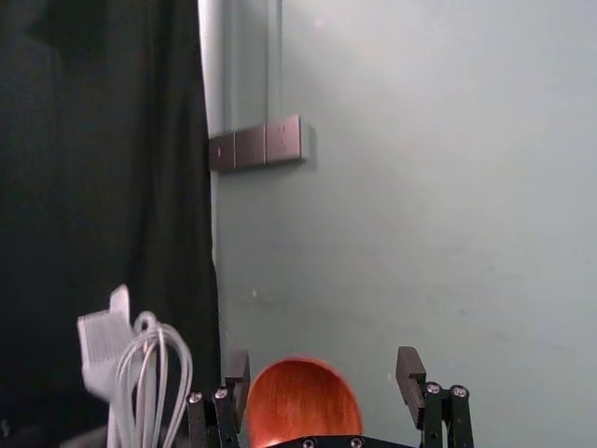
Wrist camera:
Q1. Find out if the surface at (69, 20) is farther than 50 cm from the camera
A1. Yes.

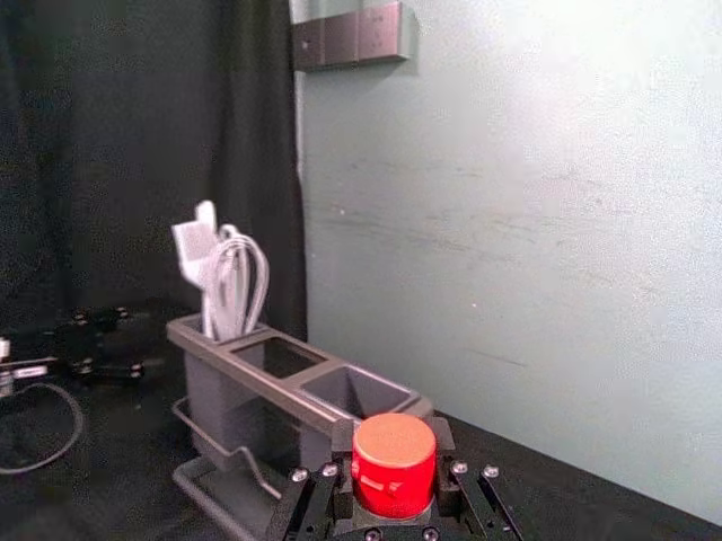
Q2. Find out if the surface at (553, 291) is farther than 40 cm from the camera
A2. Yes.

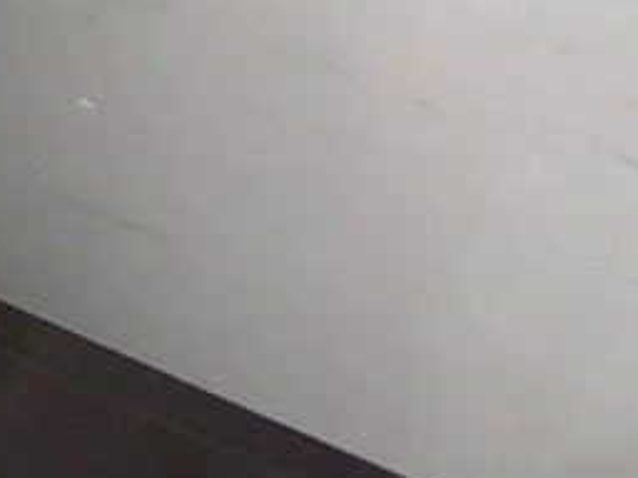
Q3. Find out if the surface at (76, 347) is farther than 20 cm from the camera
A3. Yes.

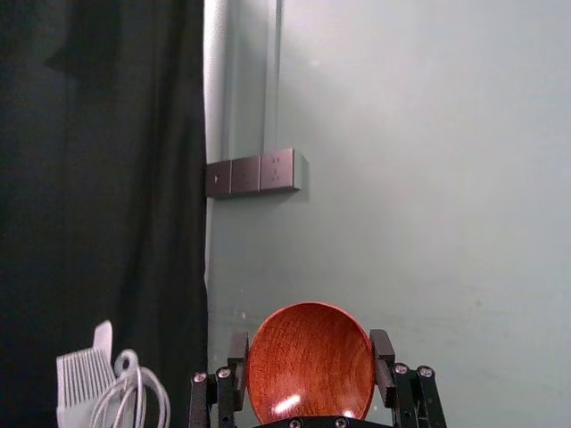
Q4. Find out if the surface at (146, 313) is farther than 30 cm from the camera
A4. Yes.

